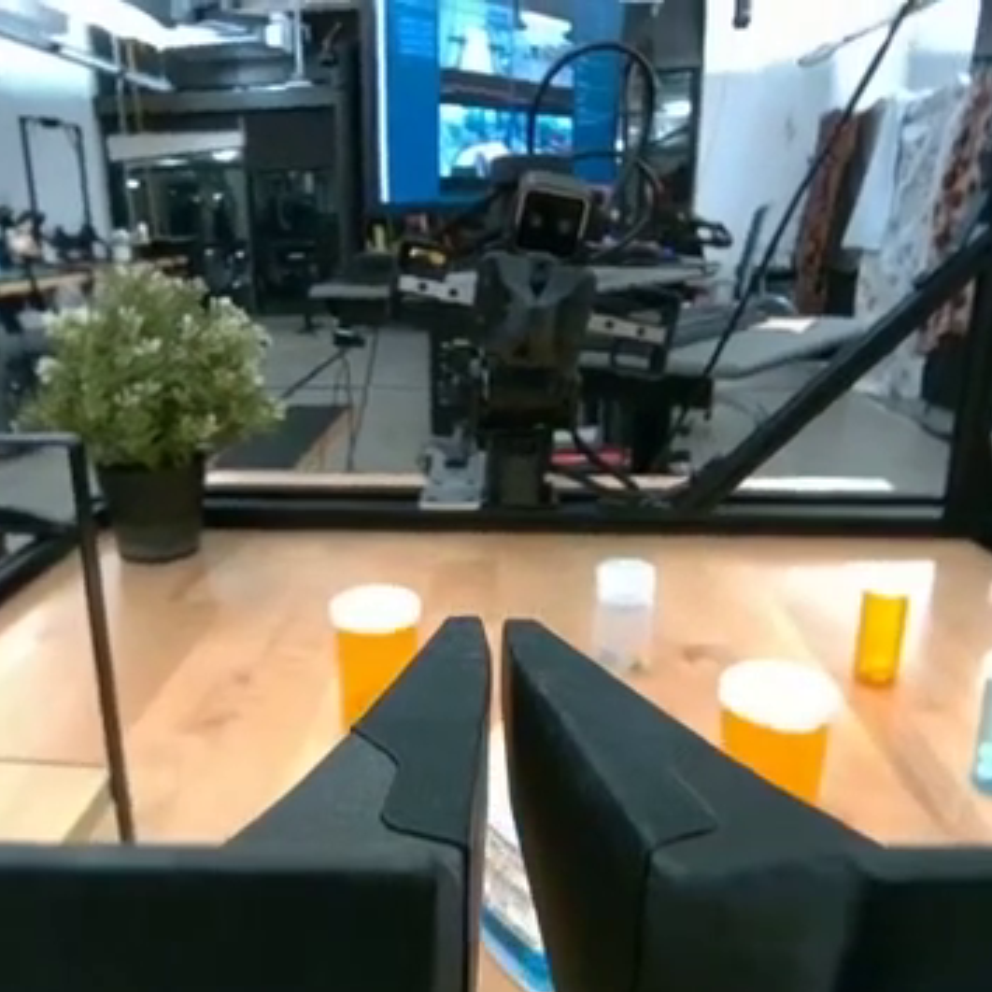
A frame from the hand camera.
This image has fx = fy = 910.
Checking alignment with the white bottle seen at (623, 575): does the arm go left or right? Right, that's it.
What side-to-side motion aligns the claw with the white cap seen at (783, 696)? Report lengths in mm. Looks like 141 millimetres to the right.
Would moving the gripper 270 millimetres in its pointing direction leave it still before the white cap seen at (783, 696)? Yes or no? no
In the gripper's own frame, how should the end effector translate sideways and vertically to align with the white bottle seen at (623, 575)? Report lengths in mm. It's 112 millimetres to the right and 150 millimetres down.
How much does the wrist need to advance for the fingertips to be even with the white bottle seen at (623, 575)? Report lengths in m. Close to 0.369 metres.
